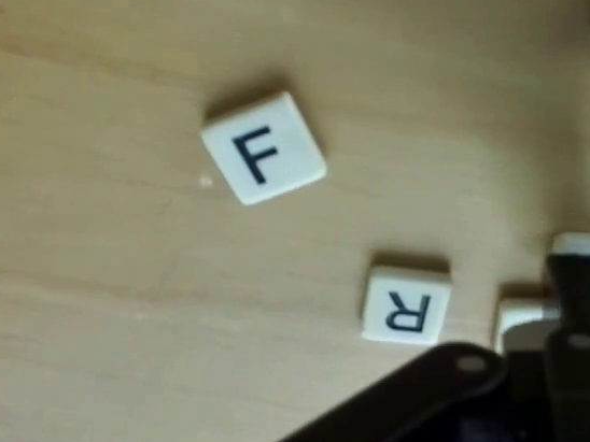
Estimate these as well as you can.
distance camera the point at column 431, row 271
Around 6.9 inches.
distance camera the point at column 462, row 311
Around 7.2 inches.
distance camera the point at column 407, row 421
Around 4.1 inches.
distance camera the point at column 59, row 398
Around 8.0 inches.
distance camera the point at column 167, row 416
Around 8.1 inches.
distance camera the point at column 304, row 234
Around 6.8 inches.
